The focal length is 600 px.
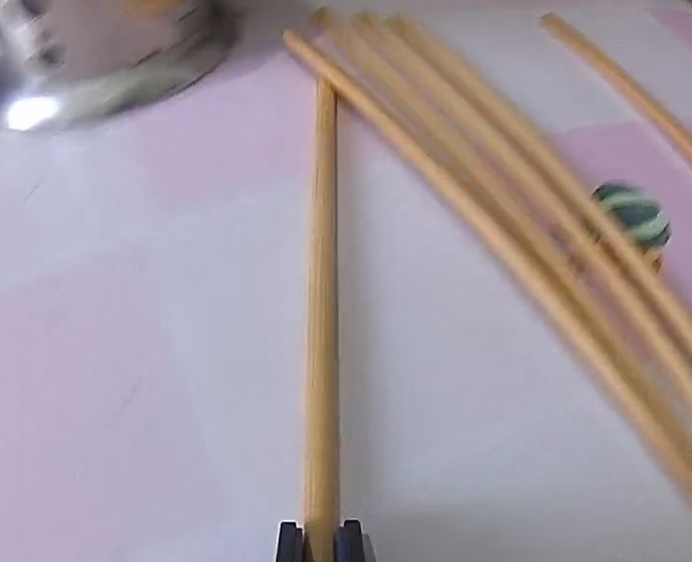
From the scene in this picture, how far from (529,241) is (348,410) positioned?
7.9cm

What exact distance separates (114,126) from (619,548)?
8.45 inches

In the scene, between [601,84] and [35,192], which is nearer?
[35,192]

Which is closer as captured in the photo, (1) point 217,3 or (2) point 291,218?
(2) point 291,218

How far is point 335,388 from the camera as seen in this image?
14.5cm

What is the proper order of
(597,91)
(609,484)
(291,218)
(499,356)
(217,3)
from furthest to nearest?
(217,3)
(597,91)
(291,218)
(499,356)
(609,484)

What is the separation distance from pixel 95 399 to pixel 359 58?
168 mm

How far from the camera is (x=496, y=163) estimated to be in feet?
0.64

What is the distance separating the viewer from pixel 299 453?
13.4 cm

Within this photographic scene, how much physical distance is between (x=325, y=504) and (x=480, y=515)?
0.04 meters

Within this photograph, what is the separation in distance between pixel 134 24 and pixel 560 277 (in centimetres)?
17.6

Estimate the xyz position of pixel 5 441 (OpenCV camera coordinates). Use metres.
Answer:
(-0.089, 0.038, 0.132)

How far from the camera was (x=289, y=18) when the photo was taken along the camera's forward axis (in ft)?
0.85

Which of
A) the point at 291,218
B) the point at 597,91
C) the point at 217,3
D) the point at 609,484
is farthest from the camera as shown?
the point at 217,3

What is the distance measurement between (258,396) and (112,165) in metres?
0.11

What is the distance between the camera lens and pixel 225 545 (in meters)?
0.12

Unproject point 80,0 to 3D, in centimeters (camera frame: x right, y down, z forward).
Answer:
(-9.2, -10.7, 18.5)

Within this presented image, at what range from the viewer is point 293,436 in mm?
137

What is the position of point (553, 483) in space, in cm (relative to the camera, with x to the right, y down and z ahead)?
(5.0, 4.7, 13.0)

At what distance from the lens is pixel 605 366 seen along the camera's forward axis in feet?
0.49

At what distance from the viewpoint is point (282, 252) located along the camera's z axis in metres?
0.17

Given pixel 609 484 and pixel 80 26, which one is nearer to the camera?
pixel 609 484

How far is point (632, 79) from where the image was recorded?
0.25 m
